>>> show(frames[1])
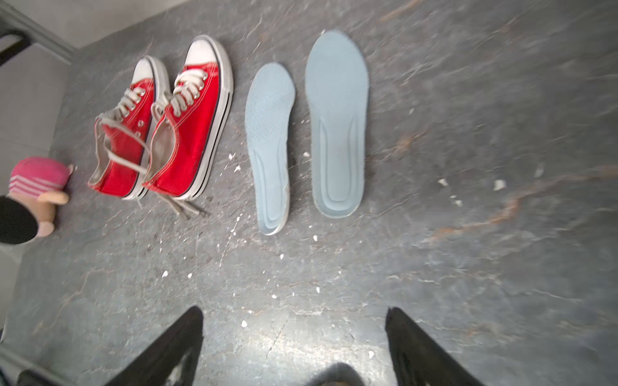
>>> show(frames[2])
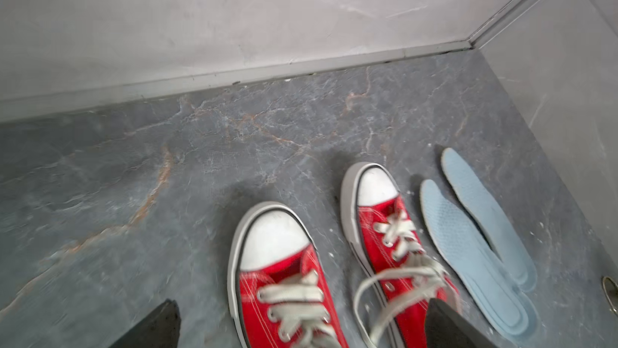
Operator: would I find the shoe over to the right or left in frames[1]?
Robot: left
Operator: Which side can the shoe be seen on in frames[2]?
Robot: right
